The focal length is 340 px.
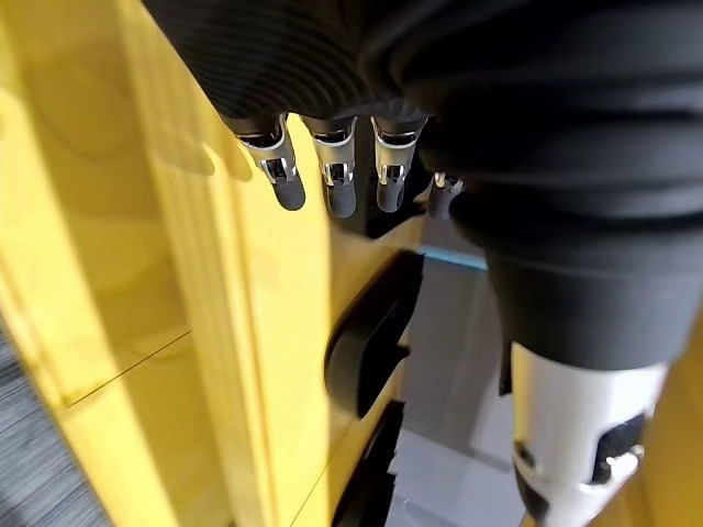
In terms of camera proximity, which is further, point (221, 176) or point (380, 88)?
point (221, 176)

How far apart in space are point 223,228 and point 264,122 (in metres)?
0.094

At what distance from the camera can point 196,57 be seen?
0.250 ft

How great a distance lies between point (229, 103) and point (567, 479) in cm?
11.8

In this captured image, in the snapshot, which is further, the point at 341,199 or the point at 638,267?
the point at 341,199

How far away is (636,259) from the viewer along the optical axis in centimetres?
4.7

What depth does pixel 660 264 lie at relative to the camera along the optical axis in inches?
1.83

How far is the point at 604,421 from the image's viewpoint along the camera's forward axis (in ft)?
0.202

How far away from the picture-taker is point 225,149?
0.171m

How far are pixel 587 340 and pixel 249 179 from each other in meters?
0.173

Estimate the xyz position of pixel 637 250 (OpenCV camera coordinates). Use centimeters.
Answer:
(3.7, -0.4, 4.6)

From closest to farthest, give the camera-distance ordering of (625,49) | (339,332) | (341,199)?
(625,49), (341,199), (339,332)

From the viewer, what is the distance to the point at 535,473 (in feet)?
0.246

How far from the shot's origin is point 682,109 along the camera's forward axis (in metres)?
0.039

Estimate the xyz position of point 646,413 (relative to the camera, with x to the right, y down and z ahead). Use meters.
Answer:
(0.053, 0.024, 0.063)

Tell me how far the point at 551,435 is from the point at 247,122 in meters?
0.110

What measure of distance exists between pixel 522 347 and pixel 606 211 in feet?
0.094

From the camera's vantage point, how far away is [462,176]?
0.057m

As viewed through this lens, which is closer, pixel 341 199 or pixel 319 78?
pixel 319 78

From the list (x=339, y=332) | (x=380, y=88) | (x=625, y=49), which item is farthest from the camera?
(x=339, y=332)

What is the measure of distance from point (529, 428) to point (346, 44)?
0.083 m

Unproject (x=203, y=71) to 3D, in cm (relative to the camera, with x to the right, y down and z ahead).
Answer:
(-3.6, -4.9, 8.1)

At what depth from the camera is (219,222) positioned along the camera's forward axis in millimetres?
182
